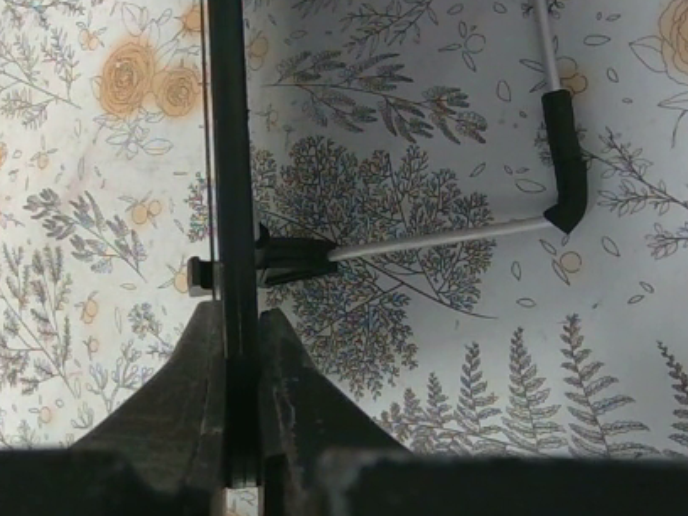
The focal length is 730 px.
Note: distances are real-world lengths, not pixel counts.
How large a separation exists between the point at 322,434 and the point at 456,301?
212 millimetres

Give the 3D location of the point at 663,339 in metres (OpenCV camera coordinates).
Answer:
(0.105, 0.027, 0.259)

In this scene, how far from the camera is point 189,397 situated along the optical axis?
0.308 feet

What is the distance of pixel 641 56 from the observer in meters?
0.268

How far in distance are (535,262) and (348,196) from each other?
83 mm

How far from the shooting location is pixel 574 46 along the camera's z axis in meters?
0.279

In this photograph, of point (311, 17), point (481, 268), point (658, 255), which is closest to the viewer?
point (658, 255)

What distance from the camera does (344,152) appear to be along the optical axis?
32.0 cm

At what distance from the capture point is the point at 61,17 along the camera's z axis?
415 millimetres

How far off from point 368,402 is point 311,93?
5.42 inches

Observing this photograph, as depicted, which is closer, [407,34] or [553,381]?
[553,381]

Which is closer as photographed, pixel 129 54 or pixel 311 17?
pixel 311 17

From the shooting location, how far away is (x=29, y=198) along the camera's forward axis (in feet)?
1.366

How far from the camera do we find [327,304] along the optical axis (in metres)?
0.318

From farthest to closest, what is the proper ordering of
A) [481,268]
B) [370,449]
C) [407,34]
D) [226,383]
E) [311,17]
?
[311,17] → [407,34] → [481,268] → [226,383] → [370,449]

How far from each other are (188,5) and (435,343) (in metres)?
0.214

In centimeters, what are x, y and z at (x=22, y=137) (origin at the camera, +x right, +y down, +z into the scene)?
(-19.6, -7.4, 42.3)

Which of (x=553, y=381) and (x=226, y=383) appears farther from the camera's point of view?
(x=553, y=381)

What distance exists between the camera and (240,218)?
112 millimetres

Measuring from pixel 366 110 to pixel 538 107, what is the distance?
0.071m

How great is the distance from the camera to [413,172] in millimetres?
304

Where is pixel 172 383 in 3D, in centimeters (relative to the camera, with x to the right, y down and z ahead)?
(-2.4, 1.7, 9.9)

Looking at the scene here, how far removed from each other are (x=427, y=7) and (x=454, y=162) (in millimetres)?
68
